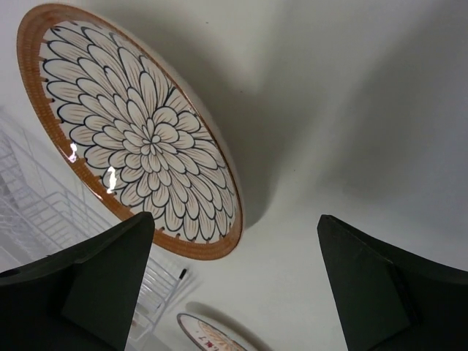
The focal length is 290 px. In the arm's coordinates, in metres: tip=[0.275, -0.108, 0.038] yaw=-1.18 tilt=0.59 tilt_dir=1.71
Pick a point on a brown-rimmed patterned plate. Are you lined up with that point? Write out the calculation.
Brown-rimmed patterned plate: at (115, 110)
Going straight down, the gripper lands at: (279, 167)
Offset right in the image ~ -0.141 m
Offset up in the image ~ 0.005 m
Image right, in the arm's axes = (cos(yaw), sin(yaw)) = (cos(-1.18), sin(-1.18)) = (0.381, -0.925)
Image up, in the arm's axes = (-sin(yaw), cos(yaw)) = (0.925, 0.381)
Move = offset right * image right + offset up * image up = -0.141 * (0.381, -0.925) + 0.005 * (0.925, 0.381) = (-0.049, 0.132) m
New position = tip + move = (0.275, -0.108) + (-0.049, 0.132) = (0.226, 0.024) m
Length of the move = sqrt((-0.049)**2 + 0.132**2) = 0.141 m
Lined up (within 0.02 m)? 0.141 >= 0.02, so no
